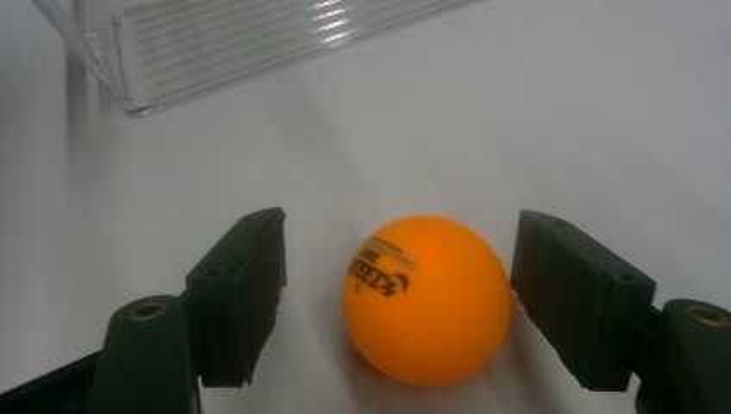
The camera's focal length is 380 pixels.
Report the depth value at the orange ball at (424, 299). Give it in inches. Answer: ~3.0 inches.
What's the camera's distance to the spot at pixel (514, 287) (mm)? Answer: ~94 millimeters.
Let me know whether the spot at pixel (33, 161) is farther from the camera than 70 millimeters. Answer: Yep.
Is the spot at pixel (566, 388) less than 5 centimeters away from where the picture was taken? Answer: Nope.
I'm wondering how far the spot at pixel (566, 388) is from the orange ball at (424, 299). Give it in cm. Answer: ~5.7 centimeters.
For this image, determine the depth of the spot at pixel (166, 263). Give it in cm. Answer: ~12.8 centimeters.
